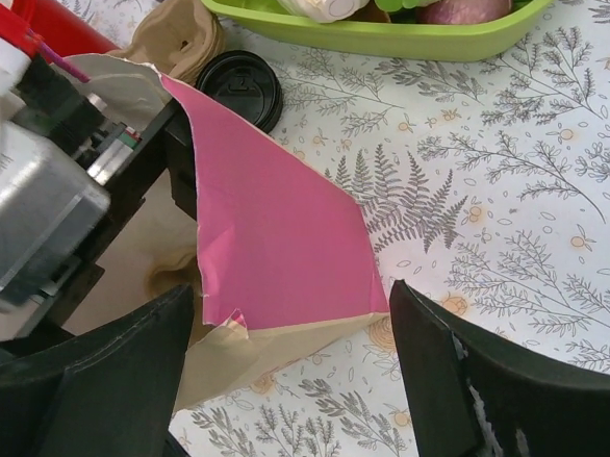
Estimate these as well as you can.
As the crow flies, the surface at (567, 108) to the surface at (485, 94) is 0.066 m.
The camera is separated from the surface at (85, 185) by 0.103 m.
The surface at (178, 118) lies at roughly 0.168 m from the camera.
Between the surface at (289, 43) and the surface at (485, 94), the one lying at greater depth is the surface at (289, 43).
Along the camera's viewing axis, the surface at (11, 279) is 0.095 m out.
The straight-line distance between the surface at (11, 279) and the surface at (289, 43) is 0.429 m.
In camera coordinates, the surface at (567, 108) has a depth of 0.345 m.
